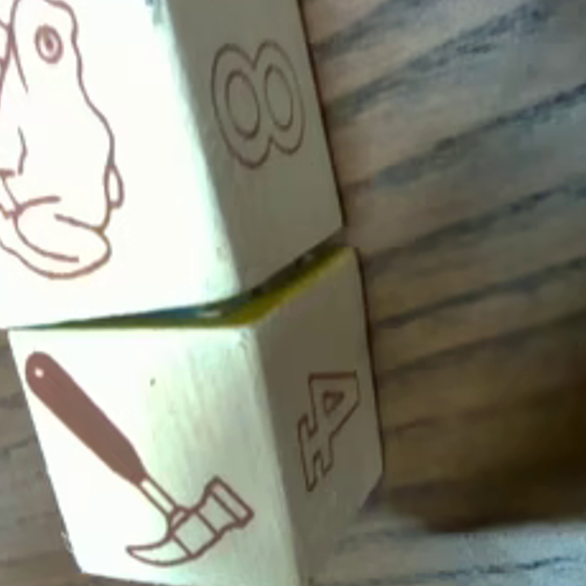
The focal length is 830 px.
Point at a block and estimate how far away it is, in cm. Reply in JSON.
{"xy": [207, 419], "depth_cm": 8.1}
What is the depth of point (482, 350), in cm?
10.0
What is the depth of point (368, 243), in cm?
9.9
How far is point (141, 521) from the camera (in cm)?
9.0
